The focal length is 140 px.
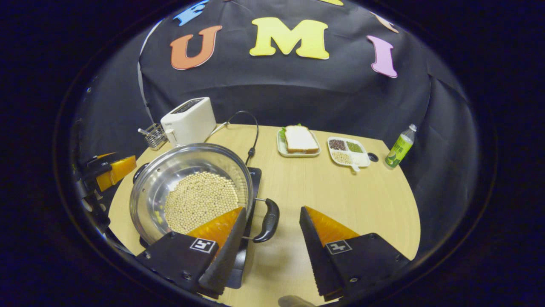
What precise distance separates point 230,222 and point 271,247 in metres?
0.189

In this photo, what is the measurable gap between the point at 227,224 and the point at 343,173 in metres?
0.393

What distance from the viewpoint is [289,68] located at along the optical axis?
0.475m

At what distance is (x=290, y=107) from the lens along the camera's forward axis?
616mm

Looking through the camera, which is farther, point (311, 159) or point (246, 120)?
point (246, 120)

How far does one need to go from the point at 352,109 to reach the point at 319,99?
19.0 cm

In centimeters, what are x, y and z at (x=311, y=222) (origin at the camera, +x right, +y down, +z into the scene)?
(3.4, 6.7, 10.7)

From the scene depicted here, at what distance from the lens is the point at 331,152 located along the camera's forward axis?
1.452 ft

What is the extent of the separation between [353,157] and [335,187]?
0.164m

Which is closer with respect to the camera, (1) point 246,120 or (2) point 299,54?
(2) point 299,54

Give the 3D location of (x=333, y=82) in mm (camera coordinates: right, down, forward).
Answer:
(272, -380, 494)

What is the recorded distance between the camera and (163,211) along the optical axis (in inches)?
7.94

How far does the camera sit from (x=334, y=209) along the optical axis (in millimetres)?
301

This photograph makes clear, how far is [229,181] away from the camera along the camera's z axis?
0.914 feet

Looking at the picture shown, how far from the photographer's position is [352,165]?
0.398m

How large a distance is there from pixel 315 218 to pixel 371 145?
1.916 feet

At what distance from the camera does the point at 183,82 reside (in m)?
0.482

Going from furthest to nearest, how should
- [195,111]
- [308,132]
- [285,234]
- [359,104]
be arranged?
[359,104]
[308,132]
[195,111]
[285,234]

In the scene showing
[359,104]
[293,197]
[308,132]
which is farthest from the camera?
[359,104]

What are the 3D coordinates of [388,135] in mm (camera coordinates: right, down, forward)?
(740, -152, 636)

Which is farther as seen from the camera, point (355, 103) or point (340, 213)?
point (355, 103)

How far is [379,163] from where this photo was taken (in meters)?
0.418

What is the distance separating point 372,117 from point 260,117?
2.019 ft
